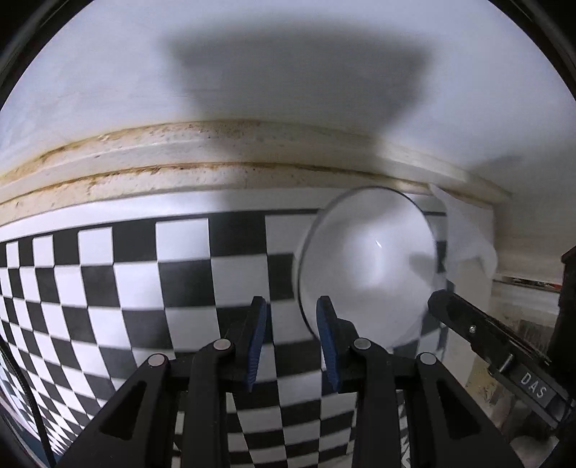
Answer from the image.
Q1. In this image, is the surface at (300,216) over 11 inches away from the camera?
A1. No.

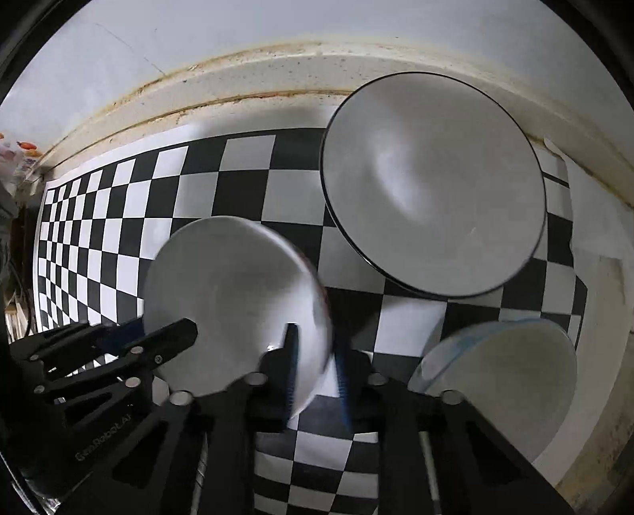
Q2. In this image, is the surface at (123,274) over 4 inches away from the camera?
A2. Yes.

